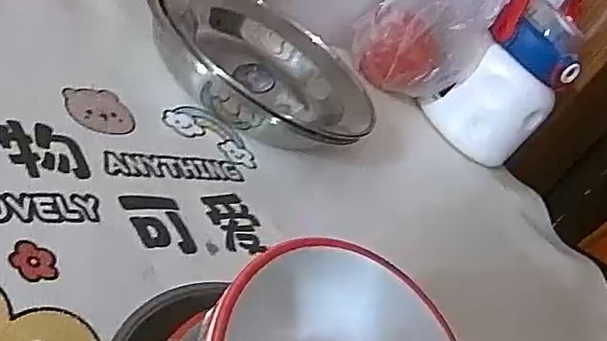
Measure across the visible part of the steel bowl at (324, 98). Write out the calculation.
Physical span ≈ 15.3 cm
Opposite edges: (149, 5), (364, 137)
Span in the image = √((364 − 149)² + (137 − 5)²) = 252 px
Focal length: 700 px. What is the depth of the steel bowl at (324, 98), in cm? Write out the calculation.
Distance = focal length × physical span / span in the image = 700 × 15.3 / 252 = 42.5 cm
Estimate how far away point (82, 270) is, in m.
0.262
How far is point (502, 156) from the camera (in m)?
0.618
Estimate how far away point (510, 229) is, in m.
0.556
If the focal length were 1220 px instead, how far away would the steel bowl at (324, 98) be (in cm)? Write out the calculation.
Distance = focal length × physical span / span in the image = 1220 × 15.3 / 252 = 74.1 cm
